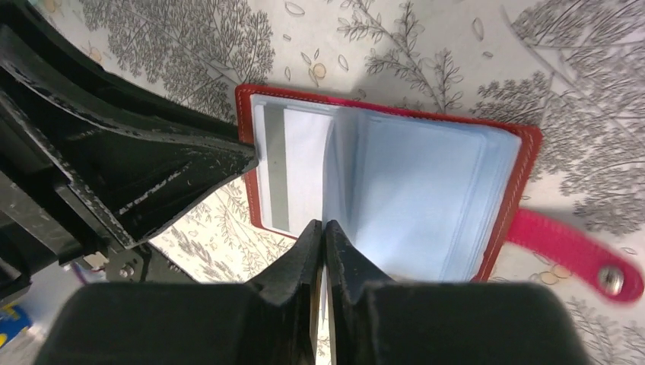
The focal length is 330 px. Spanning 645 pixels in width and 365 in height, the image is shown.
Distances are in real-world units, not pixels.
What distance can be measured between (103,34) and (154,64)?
0.046 meters

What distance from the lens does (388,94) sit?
0.164 meters

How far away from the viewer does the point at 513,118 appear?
0.479 feet

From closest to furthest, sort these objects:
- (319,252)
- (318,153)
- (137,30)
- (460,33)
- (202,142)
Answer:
1. (319,252)
2. (460,33)
3. (202,142)
4. (318,153)
5. (137,30)

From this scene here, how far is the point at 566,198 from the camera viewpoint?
0.497 ft

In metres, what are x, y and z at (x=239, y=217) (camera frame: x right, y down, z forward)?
(-0.065, 0.023, 0.250)

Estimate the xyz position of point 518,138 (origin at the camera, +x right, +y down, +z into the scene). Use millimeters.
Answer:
(85, -21, 144)

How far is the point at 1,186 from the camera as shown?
0.374ft

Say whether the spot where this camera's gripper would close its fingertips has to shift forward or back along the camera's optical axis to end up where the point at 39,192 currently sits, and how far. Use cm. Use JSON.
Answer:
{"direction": "back", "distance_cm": 2.4}

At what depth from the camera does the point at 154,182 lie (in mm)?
158

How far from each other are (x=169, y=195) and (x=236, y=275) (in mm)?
136

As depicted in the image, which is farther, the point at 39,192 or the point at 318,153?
the point at 318,153

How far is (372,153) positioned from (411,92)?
1.42 inches

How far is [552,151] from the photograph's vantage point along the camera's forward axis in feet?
0.477

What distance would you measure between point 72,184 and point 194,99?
0.107 m

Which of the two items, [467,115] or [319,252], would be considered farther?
[467,115]

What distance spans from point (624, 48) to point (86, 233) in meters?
0.230

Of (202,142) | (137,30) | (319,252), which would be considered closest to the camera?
(319,252)

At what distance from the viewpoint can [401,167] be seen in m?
0.172

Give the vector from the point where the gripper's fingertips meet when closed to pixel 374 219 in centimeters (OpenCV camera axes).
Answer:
(2.9, 0.1, 4.2)

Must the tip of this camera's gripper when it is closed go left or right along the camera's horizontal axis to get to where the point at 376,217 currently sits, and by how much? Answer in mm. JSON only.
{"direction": "right", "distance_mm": 30}

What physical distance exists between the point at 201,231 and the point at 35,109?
180 millimetres

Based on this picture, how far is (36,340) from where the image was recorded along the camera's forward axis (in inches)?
25.95

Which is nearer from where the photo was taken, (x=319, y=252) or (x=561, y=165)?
(x=319, y=252)

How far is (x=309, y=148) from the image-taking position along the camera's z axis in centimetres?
18.8

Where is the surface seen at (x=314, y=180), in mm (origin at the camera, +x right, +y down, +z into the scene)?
(-7, -3, 196)

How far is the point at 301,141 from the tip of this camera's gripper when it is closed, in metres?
0.059
